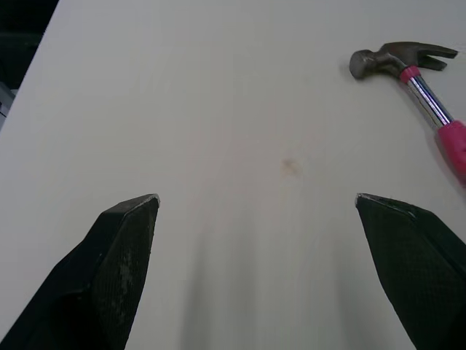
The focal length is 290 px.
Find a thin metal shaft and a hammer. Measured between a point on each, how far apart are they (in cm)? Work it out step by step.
Thin metal shaft: pixel (437, 112), depth ≈ 19.3 cm
Hammer: pixel (398, 60), depth ≈ 20.9 cm
Difference in the image plane ≈ 4.6 cm
Depth difference = 20.9 - 19.3 = 1.6 cm
Total distance = √(difference in the image plane² + depth difference²) = √(4.6² + 1.6²) = 4.9 cm
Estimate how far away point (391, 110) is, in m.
0.20
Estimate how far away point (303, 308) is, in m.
0.14
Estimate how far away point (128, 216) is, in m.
0.07
